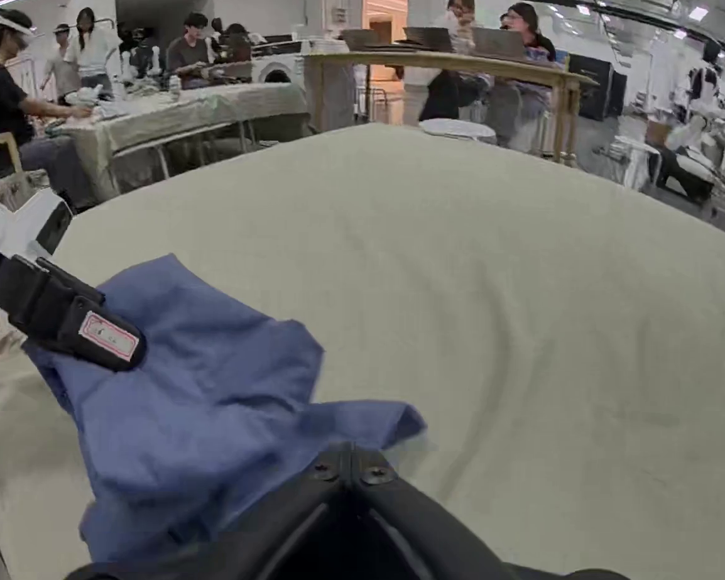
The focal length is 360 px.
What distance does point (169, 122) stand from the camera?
124.5 centimetres

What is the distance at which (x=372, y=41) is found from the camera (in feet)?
6.613

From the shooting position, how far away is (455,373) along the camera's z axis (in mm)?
278

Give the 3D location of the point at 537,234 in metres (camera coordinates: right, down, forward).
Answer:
(0.257, -0.082, 0.482)

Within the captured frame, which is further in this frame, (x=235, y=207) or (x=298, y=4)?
(x=298, y=4)

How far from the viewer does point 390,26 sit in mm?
6105

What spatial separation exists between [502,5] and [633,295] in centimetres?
897.1

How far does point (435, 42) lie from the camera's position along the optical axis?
69.41 inches

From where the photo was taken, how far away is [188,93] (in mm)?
1488

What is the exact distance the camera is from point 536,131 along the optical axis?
2.104 meters

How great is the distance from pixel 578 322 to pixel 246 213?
0.477 meters

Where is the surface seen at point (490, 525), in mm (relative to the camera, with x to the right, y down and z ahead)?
(78, 142, 177)

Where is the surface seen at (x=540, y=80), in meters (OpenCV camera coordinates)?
(0.812, -0.951, 1.321)

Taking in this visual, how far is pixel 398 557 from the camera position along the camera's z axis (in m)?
0.060

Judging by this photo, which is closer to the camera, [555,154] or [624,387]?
[624,387]

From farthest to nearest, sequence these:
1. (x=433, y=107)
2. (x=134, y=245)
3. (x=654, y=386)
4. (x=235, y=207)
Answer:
1. (x=433, y=107)
2. (x=235, y=207)
3. (x=134, y=245)
4. (x=654, y=386)

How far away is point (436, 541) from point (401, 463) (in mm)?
167

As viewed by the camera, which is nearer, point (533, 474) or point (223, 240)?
point (533, 474)

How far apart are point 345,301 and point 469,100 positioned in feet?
8.353

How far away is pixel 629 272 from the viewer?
1.330ft

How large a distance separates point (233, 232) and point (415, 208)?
0.275m

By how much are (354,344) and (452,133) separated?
1139 mm

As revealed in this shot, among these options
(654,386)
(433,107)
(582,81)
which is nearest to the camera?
(654,386)
